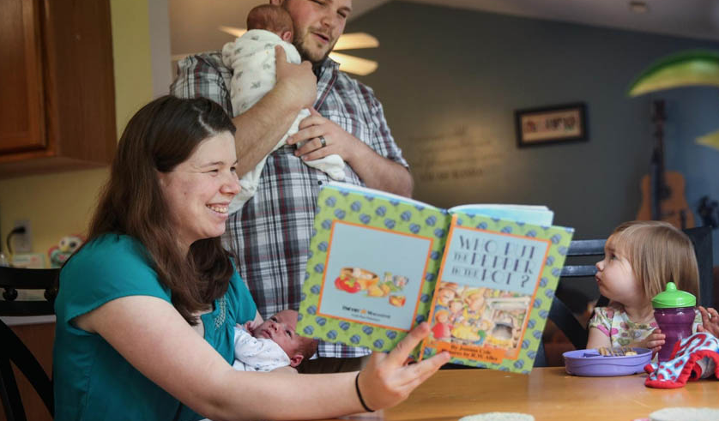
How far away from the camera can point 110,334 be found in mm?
1191

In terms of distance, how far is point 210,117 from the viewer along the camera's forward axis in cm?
140

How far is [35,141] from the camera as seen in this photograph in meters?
2.79

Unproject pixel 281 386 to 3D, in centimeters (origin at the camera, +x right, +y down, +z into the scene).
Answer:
(-11, 25, 111)

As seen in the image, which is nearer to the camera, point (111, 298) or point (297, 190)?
point (111, 298)

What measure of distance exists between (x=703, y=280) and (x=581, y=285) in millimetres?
297

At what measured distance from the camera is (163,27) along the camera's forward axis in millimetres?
3005

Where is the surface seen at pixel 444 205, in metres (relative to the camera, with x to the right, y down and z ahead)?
(0.79, -0.05, 7.41)

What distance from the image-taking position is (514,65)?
23.4 feet

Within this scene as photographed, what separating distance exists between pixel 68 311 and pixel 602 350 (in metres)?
0.91

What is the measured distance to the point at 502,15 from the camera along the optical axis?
7176mm

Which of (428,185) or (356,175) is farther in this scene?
(428,185)

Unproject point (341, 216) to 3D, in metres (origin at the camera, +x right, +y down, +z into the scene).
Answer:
(-0.02, 0.01, 1.04)

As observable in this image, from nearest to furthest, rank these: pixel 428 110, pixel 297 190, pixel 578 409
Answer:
pixel 578 409 → pixel 297 190 → pixel 428 110

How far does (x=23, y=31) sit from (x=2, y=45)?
13 centimetres

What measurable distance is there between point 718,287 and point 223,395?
134 inches

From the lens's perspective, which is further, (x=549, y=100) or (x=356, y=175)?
(x=549, y=100)

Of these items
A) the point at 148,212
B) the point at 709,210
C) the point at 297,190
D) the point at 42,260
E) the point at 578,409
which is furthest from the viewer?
the point at 709,210

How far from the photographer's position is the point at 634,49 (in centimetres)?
662

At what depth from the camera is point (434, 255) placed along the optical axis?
1.04 m

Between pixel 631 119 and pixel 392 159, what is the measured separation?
492 centimetres

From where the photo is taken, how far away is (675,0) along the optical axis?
548 cm

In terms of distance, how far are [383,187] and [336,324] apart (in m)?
1.10
